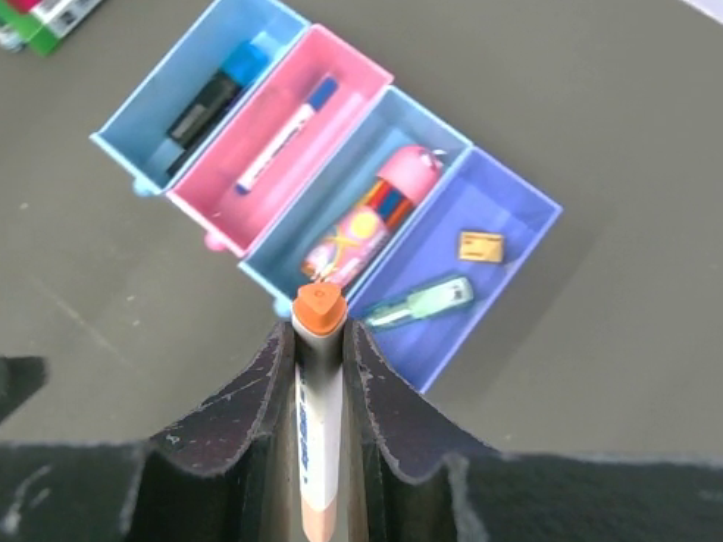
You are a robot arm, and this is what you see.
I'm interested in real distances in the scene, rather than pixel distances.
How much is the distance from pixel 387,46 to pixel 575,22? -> Looks like 15.9 centimeters.
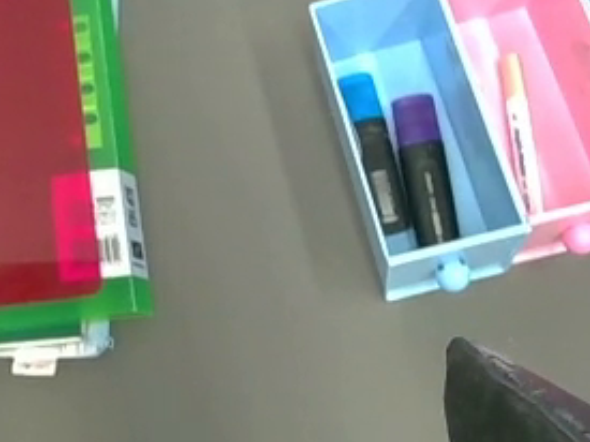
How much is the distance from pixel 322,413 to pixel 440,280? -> Looks like 10.2 centimeters.
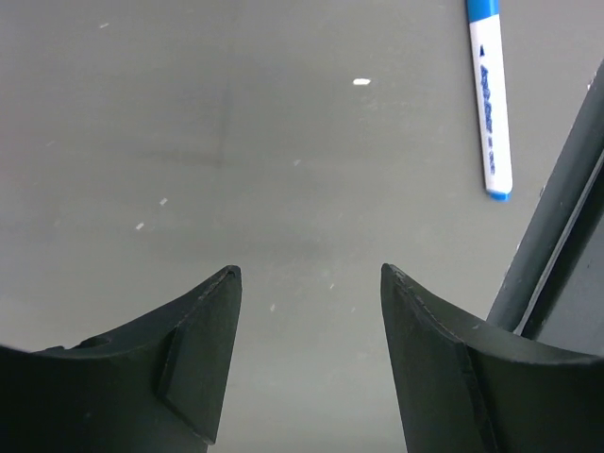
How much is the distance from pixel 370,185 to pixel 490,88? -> Looks like 7.5 centimeters.
